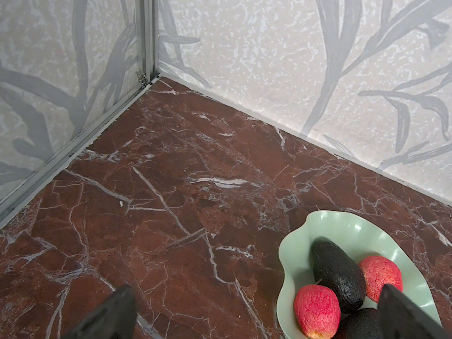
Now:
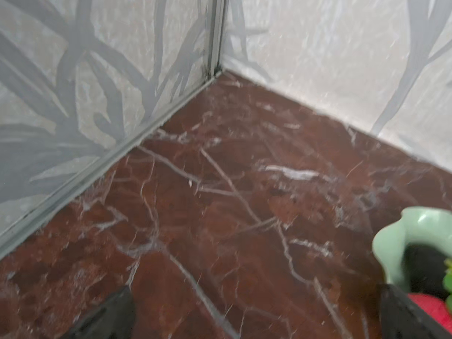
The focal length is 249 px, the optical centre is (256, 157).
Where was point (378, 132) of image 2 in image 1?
[307, 134]
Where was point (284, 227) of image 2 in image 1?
[211, 236]
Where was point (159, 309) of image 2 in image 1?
hidden
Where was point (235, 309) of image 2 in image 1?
[162, 317]
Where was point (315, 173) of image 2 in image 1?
[244, 181]
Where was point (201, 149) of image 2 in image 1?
[133, 167]
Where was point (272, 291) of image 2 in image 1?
[196, 296]
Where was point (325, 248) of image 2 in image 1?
[247, 251]
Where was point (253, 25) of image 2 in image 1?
[185, 33]
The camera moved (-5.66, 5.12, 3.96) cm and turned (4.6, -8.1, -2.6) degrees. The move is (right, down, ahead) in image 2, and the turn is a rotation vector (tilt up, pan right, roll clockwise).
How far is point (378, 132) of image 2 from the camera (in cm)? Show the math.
Same point in image 1: (307, 134)
Lens distortion: small
Without the rotation = (307, 134) rotated by (-4.6, 8.1, 2.6) degrees = (345, 157)
Shift in x = 345 − 378 = -33 px
Pixels from centre = 345 − 256 = 89 px
Depth = (focal length × move right − pixels from centre × move ahead) / shift = (249 × (-5.66) − 89 × 3.96) / (-33) = (-1409.34 − 352.44) / (-33) = -1761.78 / (-33) = 53.4 cm
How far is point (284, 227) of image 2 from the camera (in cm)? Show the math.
Same point in image 1: (211, 236)
Lens distortion: small, but non-square pixels can throw off triangulation
Estimated depth ≈ 32.4 cm
